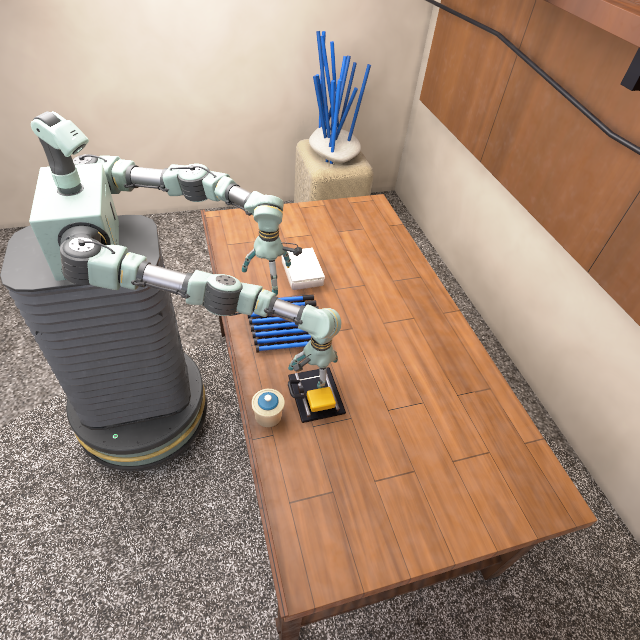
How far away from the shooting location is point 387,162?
11.420 ft

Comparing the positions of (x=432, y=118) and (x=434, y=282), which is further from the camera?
(x=432, y=118)

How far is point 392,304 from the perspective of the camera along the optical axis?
70.01 inches

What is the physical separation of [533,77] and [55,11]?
2.263 metres

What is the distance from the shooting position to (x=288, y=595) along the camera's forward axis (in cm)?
109.7

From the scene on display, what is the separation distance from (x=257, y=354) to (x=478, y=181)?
5.747ft

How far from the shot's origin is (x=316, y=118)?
3085 millimetres

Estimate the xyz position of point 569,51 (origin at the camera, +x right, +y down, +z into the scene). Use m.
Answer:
(0.925, -0.996, 1.758)

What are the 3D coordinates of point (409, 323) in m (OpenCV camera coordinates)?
(0.324, 0.013, 1.717)

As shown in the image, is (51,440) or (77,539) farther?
(51,440)

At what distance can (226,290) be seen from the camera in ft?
3.978

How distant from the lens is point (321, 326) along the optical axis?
4.089 ft

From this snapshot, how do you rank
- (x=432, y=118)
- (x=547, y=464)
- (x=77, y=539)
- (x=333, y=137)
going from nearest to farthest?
(x=547, y=464), (x=77, y=539), (x=333, y=137), (x=432, y=118)

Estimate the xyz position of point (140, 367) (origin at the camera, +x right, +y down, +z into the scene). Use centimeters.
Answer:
(-63.1, 16.7, 166.5)

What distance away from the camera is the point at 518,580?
6.001ft

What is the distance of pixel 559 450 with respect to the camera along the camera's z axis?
2228mm

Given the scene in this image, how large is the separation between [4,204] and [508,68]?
2.932m

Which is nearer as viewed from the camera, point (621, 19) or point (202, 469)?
point (621, 19)

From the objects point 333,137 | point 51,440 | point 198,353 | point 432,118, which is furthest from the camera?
point 432,118

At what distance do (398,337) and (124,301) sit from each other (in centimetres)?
90.7

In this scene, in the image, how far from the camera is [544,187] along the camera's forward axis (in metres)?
1.985

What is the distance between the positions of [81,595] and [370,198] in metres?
1.990

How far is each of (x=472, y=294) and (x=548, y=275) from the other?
66.0 centimetres
